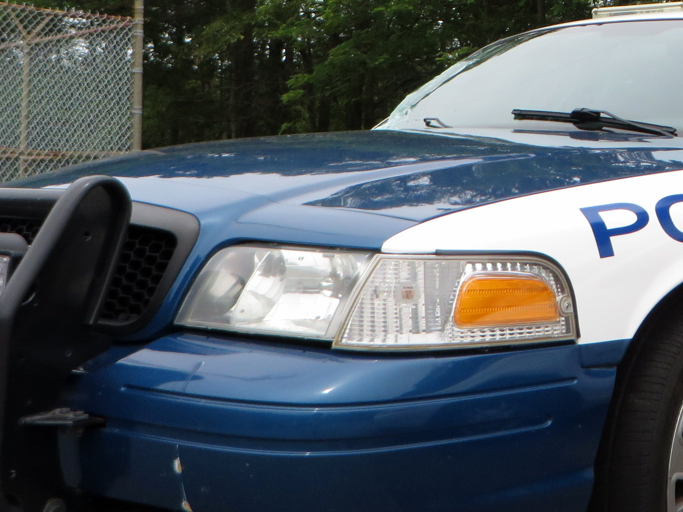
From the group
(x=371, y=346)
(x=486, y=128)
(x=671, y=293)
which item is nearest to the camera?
(x=371, y=346)

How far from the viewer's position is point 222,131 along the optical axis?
27.9 meters

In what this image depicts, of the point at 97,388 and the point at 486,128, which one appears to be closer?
the point at 97,388

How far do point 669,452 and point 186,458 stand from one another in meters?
0.93

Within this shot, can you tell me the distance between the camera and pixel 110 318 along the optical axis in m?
2.27

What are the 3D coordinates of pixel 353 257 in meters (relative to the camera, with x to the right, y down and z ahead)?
(0.02, 0.00, 2.11)

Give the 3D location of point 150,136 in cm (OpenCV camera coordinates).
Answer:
(-432, -273, 2826)

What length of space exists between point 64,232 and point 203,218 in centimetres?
25

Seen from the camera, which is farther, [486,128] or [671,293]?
[486,128]

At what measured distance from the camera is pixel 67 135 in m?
9.06

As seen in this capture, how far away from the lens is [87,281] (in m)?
2.21

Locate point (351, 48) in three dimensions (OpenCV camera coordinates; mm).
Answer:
(172, -3227, 18951)

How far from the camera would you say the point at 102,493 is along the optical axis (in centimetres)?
220

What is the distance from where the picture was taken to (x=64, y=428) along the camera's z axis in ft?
7.03

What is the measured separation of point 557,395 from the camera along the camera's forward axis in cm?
212

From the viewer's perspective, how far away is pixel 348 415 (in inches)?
76.6

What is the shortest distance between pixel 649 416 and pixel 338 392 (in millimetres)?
670

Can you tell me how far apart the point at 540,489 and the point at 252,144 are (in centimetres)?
135

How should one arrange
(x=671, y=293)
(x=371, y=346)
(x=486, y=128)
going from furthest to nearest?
(x=486, y=128) > (x=671, y=293) > (x=371, y=346)

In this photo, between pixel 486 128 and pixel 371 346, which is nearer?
pixel 371 346

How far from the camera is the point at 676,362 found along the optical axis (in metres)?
2.31

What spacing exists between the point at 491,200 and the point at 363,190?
25 centimetres

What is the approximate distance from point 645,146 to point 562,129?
359mm
